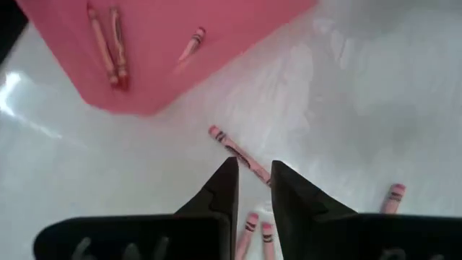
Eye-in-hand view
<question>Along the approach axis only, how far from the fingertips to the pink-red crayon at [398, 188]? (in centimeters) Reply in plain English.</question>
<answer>In the pointing direction, the distance still to close between the jaws and the pink-red crayon at [398, 188] is 10.6cm.</answer>
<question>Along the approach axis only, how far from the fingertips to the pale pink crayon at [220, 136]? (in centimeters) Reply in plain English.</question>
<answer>In the pointing direction, the distance still to close between the jaws and the pale pink crayon at [220, 136] is 11.7cm.</answer>
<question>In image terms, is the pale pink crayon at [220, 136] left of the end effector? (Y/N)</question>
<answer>Y.</answer>
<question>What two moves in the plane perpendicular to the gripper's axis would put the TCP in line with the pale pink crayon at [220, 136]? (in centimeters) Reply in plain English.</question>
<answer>The sideways and vertical offset from the gripper's axis to the pale pink crayon at [220, 136] is 2.2cm to the left and 3.1cm down.</answer>
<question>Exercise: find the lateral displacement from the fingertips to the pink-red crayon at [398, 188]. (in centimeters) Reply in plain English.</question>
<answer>Lining my fingers up with the pink-red crayon at [398, 188] takes a sideways move of 15.8cm to the right.</answer>
